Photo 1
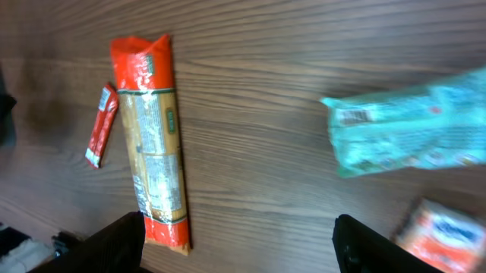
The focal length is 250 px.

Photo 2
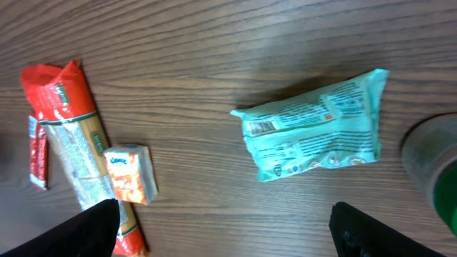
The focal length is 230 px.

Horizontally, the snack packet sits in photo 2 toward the right.
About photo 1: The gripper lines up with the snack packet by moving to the right.
